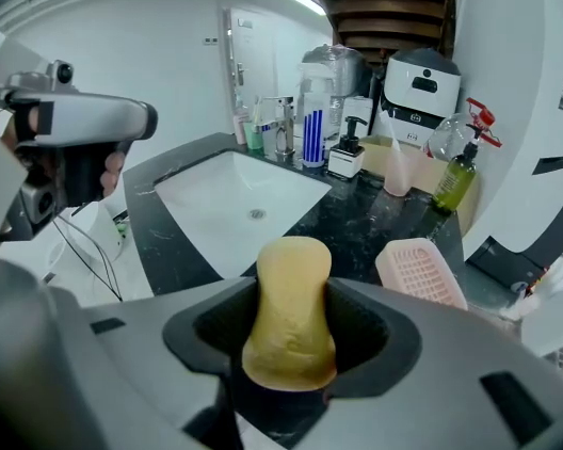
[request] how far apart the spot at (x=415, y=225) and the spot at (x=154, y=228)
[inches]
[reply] The estimated distance from the spot at (x=154, y=228) to the spot at (x=415, y=225) is 19.7 inches.
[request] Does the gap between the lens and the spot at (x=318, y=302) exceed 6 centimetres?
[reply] Yes.
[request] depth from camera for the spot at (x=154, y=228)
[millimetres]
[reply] The spot at (x=154, y=228) lies at roughly 277 millimetres from the camera.
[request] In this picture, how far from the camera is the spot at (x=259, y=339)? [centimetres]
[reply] The depth of the spot at (x=259, y=339) is 9.6 centimetres.
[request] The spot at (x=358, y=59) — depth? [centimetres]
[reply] The estimated depth of the spot at (x=358, y=59) from the camera is 77.8 centimetres.
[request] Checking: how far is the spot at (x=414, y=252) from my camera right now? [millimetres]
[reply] From where the picture was taken, the spot at (x=414, y=252) is about 180 millimetres away.
